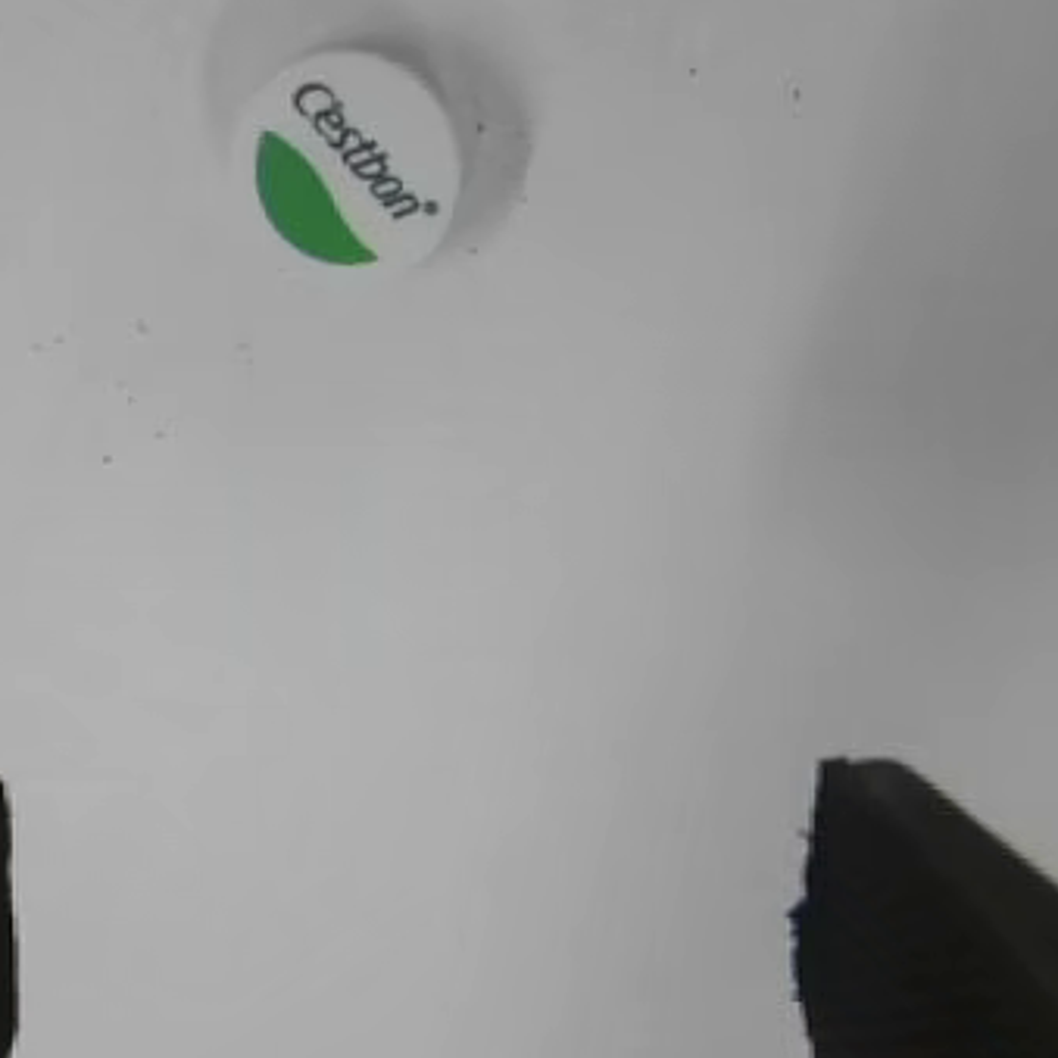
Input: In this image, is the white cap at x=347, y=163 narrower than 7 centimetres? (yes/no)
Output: yes
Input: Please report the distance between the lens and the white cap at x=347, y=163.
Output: I'd say 19.6 centimetres.
